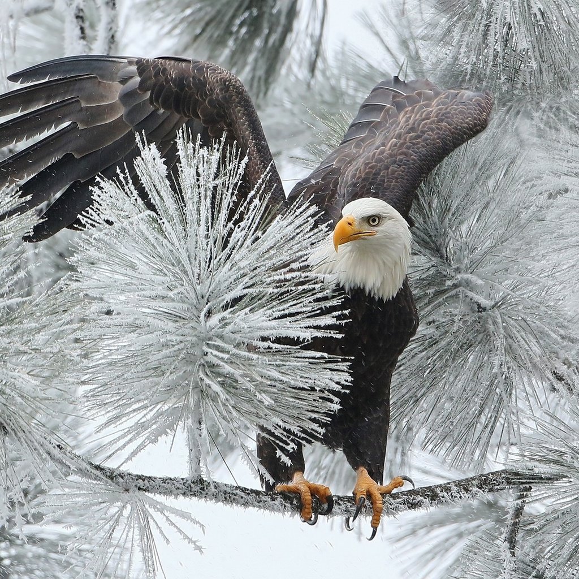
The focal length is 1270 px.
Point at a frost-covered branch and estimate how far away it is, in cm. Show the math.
Location: (294, 504)
Edges: (69, 462), (562, 480)
Size in the image = sqrt((562 - 69)^2 + (480 - 462)^2) = 493 px
Real size: about 70.0 cm
Depth = focal length * real size / size in the image = 1270 * 70.0 / 493 = 180.3 cm
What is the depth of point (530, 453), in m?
1.858
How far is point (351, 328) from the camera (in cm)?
200.9
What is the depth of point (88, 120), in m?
2.188
